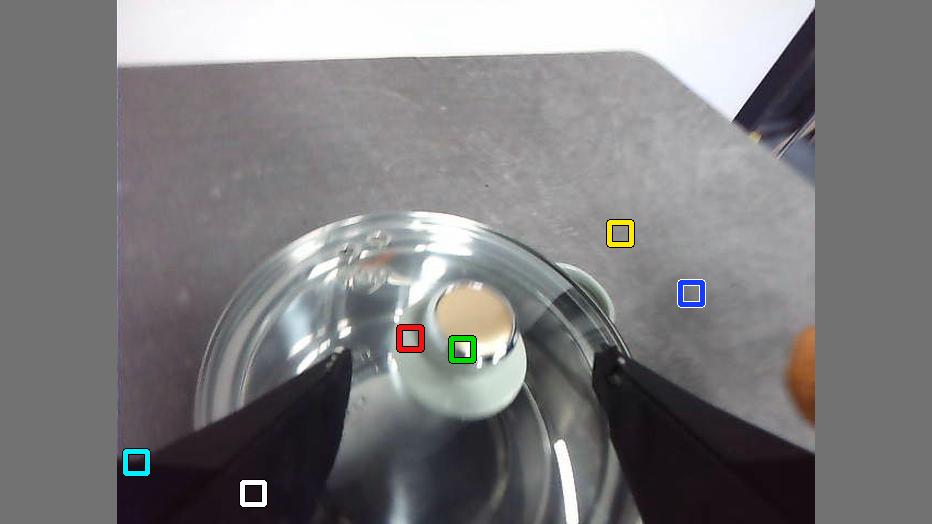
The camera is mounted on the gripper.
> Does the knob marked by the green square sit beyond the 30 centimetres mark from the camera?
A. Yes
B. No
B. No
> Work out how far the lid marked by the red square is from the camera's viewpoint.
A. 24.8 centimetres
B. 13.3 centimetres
A. 24.8 centimetres
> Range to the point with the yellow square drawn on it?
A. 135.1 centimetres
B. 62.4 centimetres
B. 62.4 centimetres
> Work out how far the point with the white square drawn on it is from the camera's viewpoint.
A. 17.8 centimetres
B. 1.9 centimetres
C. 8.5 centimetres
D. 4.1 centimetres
C. 8.5 centimetres
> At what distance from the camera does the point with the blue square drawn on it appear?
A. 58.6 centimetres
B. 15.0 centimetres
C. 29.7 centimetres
A. 58.6 centimetres
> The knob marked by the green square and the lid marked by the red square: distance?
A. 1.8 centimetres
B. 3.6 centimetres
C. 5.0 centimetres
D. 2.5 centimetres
B. 3.6 centimetres
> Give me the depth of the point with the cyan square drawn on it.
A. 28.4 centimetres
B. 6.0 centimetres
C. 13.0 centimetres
B. 6.0 centimetres
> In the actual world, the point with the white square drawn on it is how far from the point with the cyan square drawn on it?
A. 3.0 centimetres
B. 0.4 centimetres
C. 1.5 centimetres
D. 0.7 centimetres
A. 3.0 centimetres
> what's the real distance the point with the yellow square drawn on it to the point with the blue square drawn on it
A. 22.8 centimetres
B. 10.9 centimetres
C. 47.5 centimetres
B. 10.9 centimetres
